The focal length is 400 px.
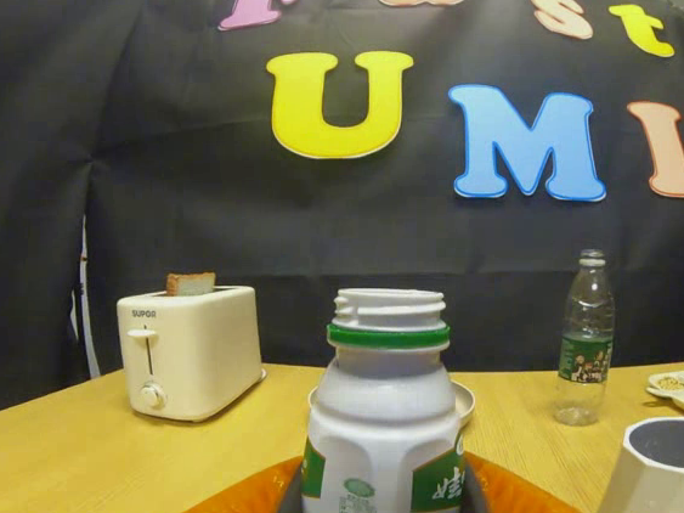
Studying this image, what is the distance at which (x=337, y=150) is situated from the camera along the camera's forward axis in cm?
78.4

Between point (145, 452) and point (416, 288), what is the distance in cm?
57.0

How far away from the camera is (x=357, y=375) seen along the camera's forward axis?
101 mm

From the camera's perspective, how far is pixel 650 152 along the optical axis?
71.5 cm

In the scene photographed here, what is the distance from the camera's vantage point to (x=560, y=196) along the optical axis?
0.734m

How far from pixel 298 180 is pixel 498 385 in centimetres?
56.7

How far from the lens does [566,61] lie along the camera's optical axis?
760 mm

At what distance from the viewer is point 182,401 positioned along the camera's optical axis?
38.7cm

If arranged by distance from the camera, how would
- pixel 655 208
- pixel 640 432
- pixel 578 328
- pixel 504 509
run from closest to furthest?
1. pixel 504 509
2. pixel 640 432
3. pixel 578 328
4. pixel 655 208

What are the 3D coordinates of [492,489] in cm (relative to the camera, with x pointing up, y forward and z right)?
(-8.0, 9.4, 4.4)

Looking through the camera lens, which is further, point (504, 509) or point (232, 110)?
point (232, 110)

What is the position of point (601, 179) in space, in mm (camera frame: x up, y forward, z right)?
(214, 727, 558)

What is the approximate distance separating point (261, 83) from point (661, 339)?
1129mm

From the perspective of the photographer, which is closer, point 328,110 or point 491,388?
point 491,388

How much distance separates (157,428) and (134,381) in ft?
0.221

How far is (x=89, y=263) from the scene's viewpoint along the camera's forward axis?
2.681 feet

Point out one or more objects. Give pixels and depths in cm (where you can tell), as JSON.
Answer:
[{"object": "white juice bottle", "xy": [378, 480], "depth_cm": 8.8}, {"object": "clear water bottle", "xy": [587, 337]}, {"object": "white cup", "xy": [674, 480], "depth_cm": 8.8}, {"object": "wooden table", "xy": [15, 480]}, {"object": "cream toaster", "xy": [191, 349], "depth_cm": 39.6}]

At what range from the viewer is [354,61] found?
80.4cm
